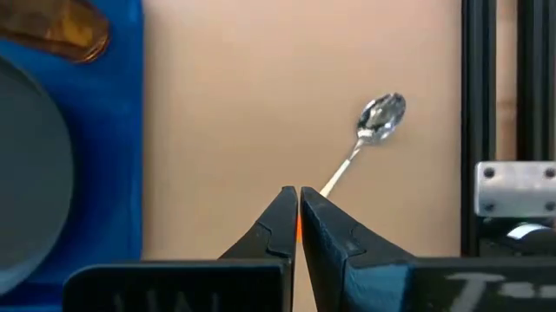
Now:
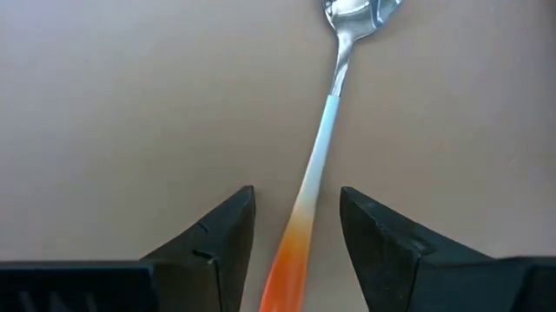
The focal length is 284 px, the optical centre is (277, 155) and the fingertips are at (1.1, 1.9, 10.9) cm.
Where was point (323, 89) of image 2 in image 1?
[346, 156]
